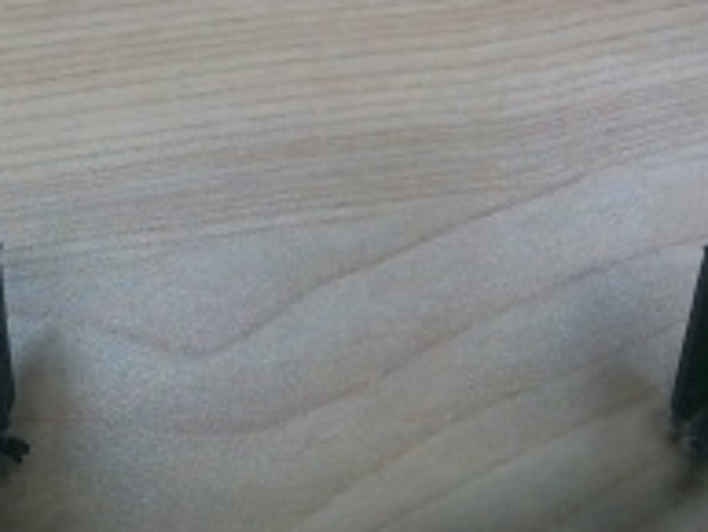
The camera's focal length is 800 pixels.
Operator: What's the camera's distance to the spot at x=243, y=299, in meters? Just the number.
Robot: 0.129
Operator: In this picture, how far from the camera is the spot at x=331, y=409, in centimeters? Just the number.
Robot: 12.6
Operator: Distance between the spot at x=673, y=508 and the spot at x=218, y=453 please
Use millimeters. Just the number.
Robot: 71
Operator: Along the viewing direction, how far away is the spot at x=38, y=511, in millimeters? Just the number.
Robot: 115
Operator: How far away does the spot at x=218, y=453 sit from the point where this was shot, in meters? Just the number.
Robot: 0.121
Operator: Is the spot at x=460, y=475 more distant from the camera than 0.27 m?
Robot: No.
